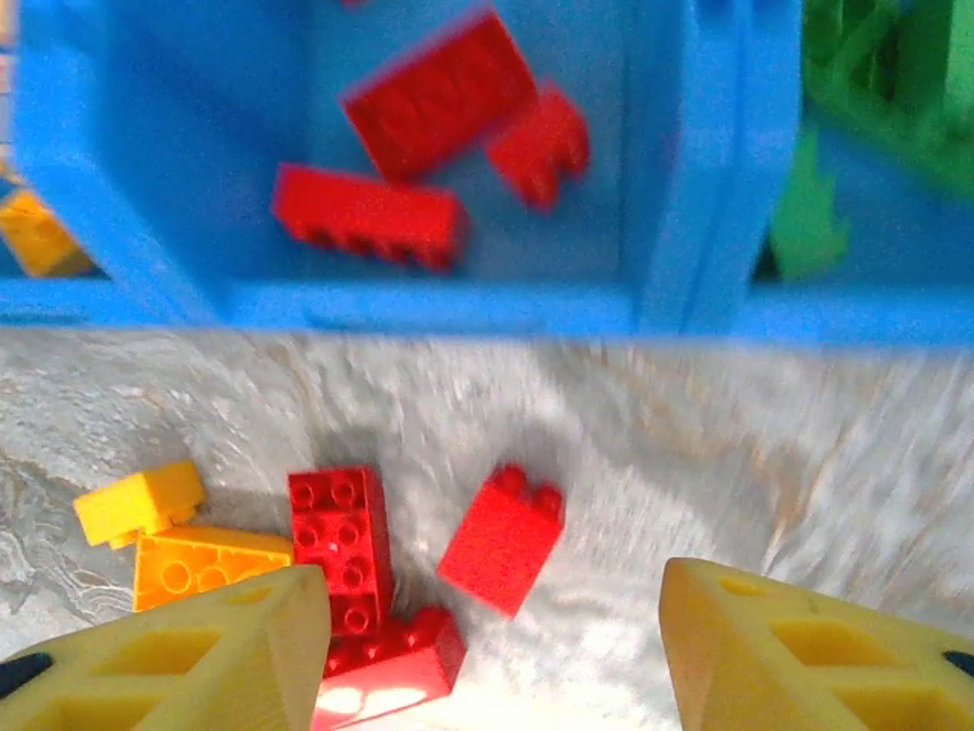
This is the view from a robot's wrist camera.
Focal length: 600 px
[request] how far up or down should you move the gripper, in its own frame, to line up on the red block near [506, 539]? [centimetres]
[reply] 6.9 cm down
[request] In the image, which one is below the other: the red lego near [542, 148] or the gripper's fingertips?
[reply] The gripper's fingertips
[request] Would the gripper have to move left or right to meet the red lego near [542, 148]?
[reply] Right
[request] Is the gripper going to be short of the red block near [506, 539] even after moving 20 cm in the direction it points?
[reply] Nope
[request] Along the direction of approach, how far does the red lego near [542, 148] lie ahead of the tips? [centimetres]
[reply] ~14.0 cm
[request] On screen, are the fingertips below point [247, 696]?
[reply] Nope
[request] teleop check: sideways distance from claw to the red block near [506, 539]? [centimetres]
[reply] 0.5 cm to the right
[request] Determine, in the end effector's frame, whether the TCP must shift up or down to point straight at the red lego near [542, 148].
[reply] Up
